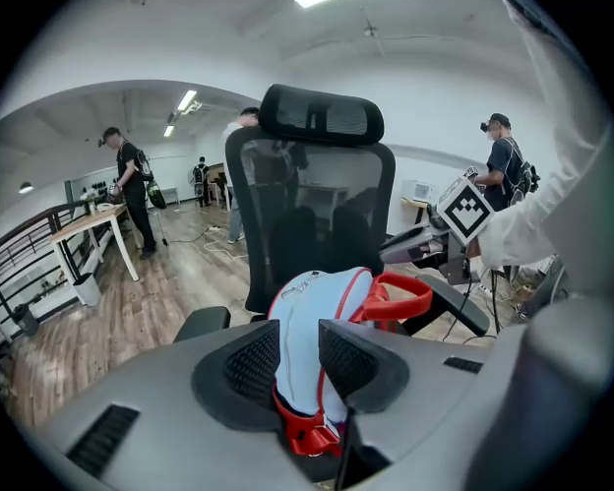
Question: How far back from the lens is the surface at <239, 162>? (in mm)
Answer: 331 millimeters.

Question: The surface at <252, 182> and the surface at <330, 210>: how much farther off is the second one? (in mm)
Answer: 70 millimeters.

Question: Give the 3D distance separating the surface at <247, 220> and the surface at <239, 162>. (in mm)
Answer: 153 millimeters.

Question: Is the surface at <308, 192> in excess of 200 millimeters from the lens? Reply YES or NO.
Answer: YES.

